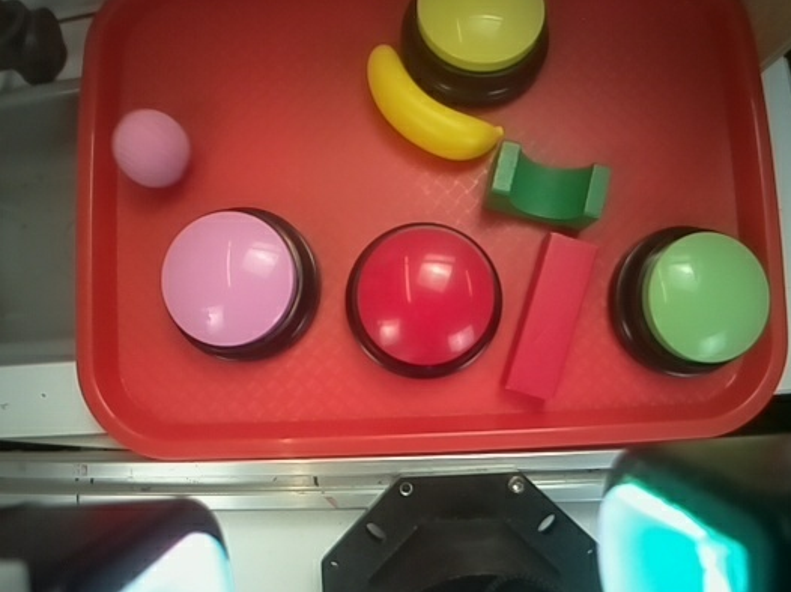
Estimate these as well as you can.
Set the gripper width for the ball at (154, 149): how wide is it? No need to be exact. 4 cm
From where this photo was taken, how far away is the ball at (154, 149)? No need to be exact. 26 cm
